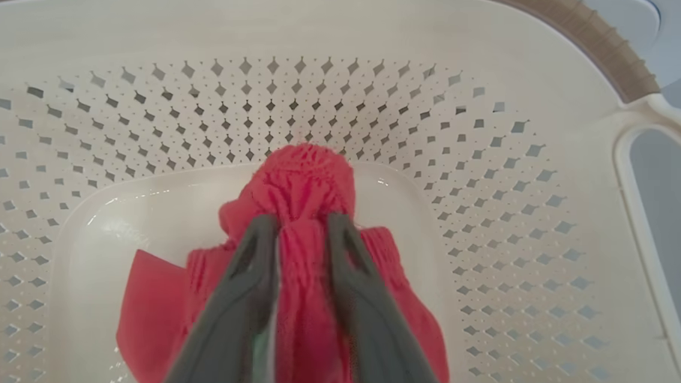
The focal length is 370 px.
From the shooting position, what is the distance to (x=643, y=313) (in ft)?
0.395

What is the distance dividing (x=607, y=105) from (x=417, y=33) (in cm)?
7.4

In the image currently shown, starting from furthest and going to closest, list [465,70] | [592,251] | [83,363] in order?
1. [83,363]
2. [465,70]
3. [592,251]

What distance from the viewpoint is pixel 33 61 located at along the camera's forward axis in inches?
5.50

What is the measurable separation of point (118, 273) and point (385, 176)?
0.582ft

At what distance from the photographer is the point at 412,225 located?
0.721 ft

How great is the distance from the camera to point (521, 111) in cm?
15.0

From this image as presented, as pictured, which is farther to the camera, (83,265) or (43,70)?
(83,265)

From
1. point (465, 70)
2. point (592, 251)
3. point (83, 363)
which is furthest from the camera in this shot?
point (83, 363)

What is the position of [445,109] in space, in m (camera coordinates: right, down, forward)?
(0.049, -0.038, 0.177)

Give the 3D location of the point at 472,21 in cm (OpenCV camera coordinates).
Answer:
(5.0, -6.5, 14.4)

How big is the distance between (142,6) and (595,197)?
17.9cm

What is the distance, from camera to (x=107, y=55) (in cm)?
15.0

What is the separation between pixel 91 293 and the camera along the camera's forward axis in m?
0.205

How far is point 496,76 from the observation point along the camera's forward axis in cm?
15.2

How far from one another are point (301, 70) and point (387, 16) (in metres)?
0.051

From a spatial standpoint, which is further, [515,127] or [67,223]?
[67,223]

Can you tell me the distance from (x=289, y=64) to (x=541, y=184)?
12.4cm

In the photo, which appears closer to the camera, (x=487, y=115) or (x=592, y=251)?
(x=592, y=251)

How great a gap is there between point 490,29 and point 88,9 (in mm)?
153

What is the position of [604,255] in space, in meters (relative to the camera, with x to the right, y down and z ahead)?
(0.089, 0.022, 0.129)

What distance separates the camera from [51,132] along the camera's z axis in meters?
0.182

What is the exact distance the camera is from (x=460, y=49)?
154mm
